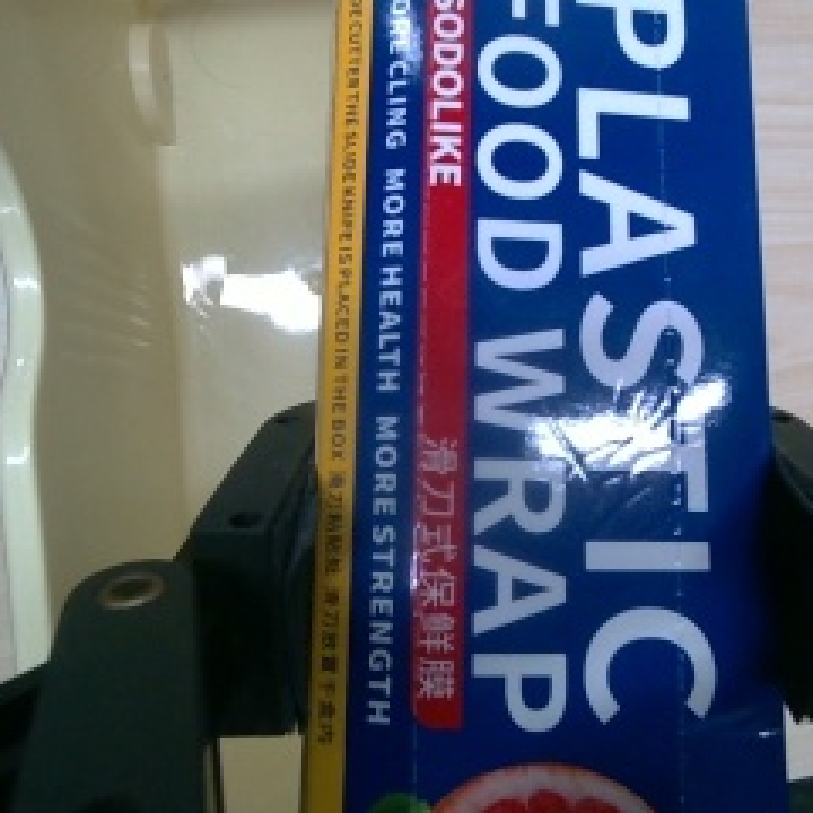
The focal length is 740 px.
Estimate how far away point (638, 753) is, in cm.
8.0
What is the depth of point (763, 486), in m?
0.09
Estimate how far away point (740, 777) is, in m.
0.08
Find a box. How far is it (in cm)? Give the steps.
Position in the image: (540, 635)
Edges: (323, 406), (767, 406)
Size in pixels = 767 - 323 = 444 px
True size ~ 5.3 cm
Distance from the camera = focal length * true size / size in pixels = 740 * 5.3 / 444 = 8.8 cm
